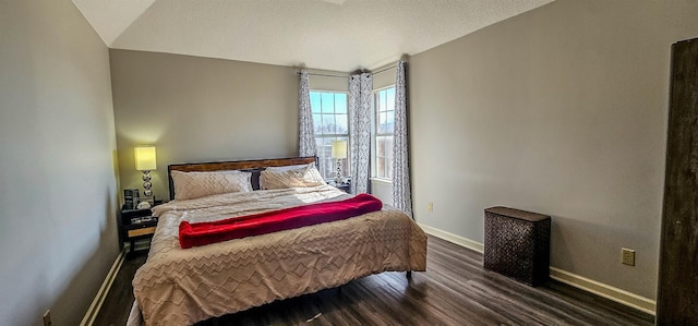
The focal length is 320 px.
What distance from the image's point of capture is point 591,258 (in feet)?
8.36

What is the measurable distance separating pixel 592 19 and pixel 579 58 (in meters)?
0.29

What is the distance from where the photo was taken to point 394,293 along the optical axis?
102 inches

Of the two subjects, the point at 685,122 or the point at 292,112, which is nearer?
the point at 685,122

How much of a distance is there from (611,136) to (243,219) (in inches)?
114

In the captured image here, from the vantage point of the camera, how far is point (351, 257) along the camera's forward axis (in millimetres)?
2520

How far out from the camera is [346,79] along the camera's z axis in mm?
5242

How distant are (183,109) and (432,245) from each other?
11.6 ft

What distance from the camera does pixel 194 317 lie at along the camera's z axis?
198cm

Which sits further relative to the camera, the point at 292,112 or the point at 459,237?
the point at 292,112

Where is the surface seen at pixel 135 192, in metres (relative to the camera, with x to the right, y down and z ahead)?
(-2.44, 0.34, 3.61)

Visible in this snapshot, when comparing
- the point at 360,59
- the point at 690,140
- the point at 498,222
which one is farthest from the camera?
the point at 360,59

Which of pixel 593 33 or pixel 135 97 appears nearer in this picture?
pixel 593 33

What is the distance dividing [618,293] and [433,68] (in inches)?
112

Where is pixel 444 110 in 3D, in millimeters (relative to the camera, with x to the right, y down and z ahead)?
(1165, -639, 3850)

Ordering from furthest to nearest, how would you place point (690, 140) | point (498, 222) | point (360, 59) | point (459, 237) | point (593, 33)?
point (360, 59)
point (459, 237)
point (498, 222)
point (593, 33)
point (690, 140)

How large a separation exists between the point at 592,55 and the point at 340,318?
2.79 m

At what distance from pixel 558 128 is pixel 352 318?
2.34 meters

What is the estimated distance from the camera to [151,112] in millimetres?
3885

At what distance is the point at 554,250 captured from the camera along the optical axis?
9.16 ft

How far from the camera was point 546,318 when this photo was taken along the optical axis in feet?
7.20

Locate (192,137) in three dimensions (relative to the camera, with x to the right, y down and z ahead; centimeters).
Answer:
(-206, -33, 414)

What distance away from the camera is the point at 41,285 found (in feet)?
5.51
